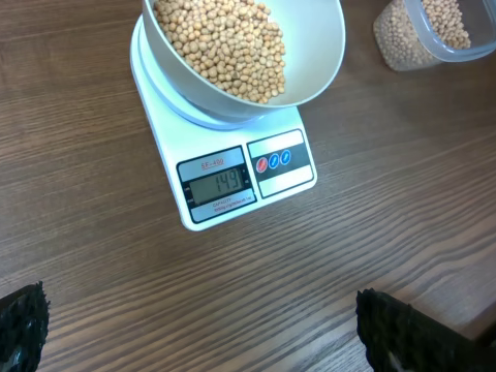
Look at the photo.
Question: The white scale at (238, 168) is how far from the camera? Report lengths in m. Number only.
Answer: 0.310

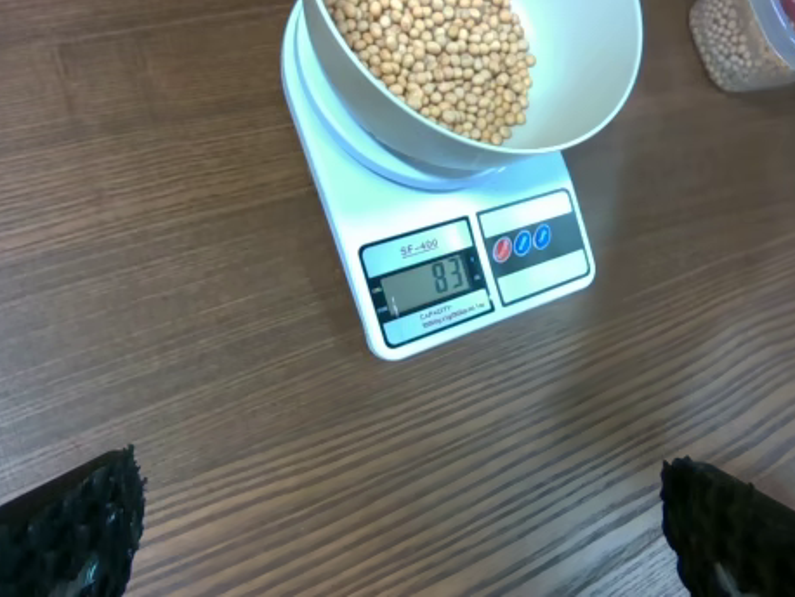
Question: The white bowl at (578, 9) is how far from the camera? Report lengths in m. Number only.
Answer: 0.300

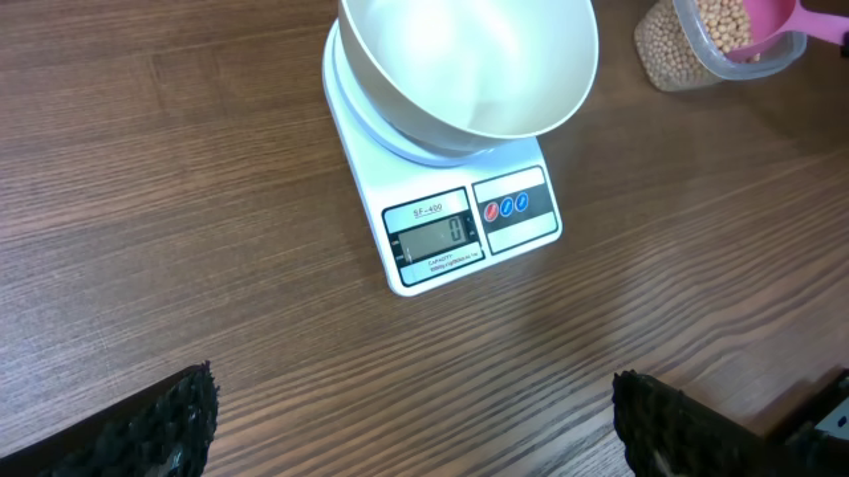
Question: The scale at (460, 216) is how far from the camera? Report lengths in m. Number only.
Answer: 0.310

